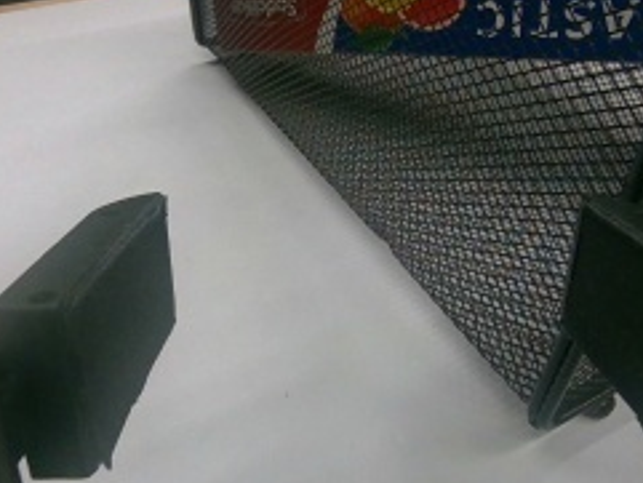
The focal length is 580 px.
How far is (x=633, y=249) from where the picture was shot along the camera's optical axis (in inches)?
3.45

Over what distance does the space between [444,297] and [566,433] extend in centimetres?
5.8

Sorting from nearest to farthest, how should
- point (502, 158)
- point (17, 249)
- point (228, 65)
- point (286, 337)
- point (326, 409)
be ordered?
1. point (502, 158)
2. point (326, 409)
3. point (286, 337)
4. point (17, 249)
5. point (228, 65)

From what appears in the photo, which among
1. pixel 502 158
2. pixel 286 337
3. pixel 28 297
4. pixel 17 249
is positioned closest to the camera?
pixel 28 297

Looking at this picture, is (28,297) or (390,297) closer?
(28,297)

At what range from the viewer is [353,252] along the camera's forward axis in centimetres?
23.8

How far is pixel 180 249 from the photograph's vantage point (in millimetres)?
240

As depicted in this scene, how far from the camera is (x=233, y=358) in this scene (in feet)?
0.645

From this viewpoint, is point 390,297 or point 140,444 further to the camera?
point 390,297

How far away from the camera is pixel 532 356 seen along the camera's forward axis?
0.167m

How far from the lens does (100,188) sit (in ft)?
0.891

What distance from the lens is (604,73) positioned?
0.395 feet

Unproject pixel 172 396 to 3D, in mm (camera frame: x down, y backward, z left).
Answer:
(50, -186, 48)

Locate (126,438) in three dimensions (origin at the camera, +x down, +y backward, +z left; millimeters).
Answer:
(59, -174, 58)

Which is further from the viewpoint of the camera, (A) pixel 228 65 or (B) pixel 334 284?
(A) pixel 228 65

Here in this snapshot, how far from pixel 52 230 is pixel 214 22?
170 mm

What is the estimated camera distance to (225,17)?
1.094 feet

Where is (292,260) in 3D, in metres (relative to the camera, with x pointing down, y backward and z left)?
(0.008, -0.234, 0.012)

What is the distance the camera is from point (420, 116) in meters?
0.189

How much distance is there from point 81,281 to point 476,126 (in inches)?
4.79

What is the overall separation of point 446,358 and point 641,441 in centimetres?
6.3

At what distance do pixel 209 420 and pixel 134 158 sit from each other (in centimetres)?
15.9

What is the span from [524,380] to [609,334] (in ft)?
0.275
